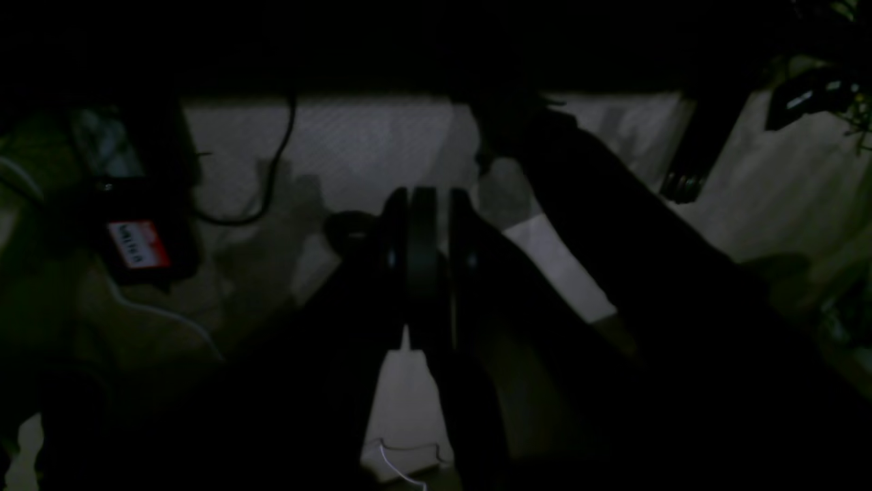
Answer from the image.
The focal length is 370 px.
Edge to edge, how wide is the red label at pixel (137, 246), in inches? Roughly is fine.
2in
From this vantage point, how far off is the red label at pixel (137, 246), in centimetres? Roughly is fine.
38cm
